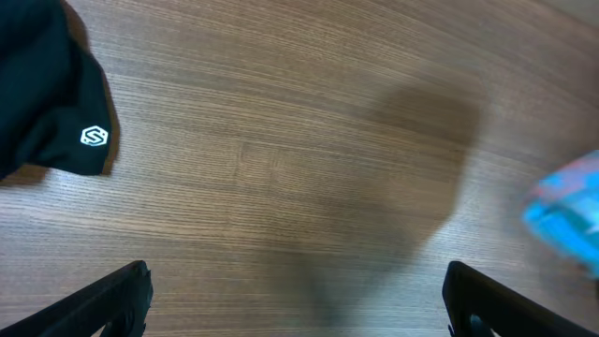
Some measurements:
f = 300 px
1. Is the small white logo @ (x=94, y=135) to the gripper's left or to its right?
Left.
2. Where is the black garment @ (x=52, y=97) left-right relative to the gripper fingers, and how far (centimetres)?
Left by 19.0 centimeters.
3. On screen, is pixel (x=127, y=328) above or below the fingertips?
Below.
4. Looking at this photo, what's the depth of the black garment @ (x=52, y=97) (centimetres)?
23.2 centimeters.
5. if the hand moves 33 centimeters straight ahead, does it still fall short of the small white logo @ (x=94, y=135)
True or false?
False.
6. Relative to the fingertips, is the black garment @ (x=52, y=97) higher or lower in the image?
Higher.
